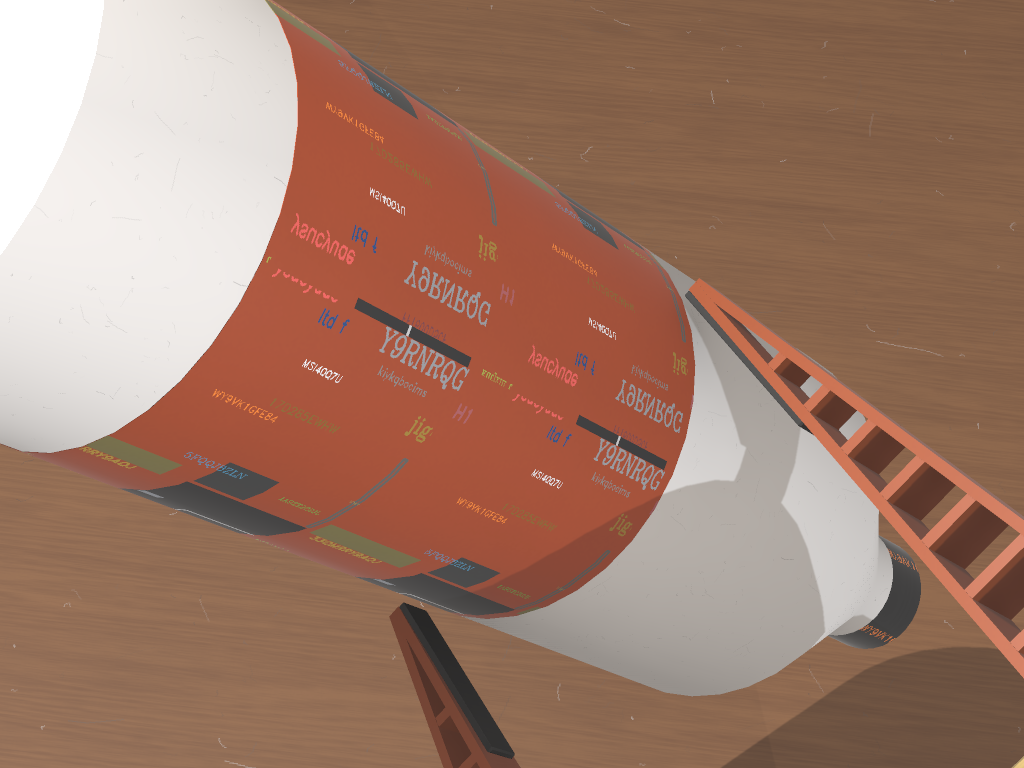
Question: Estimate how far from the lens pixel <931, 383> is. Report lengths in cm. Leave out the unit.
Answer: 70.7

Question: does the camera sit more than 60 cm from pixel <40, 455>
(Y/N)
Answer: N

Question: Depth of the bottle at <399, 353> from the viewer (cm)? Leave out the unit.
Answer: 32.9

Question: i need the depth for pixel <701, 382>
Report lengths in cm. Leave out the unit.
Answer: 39.3

Question: How far is the bottle at <399, 353> to pixel <712, 163> (cm)? Leave out the unit.
Answer: 46.4

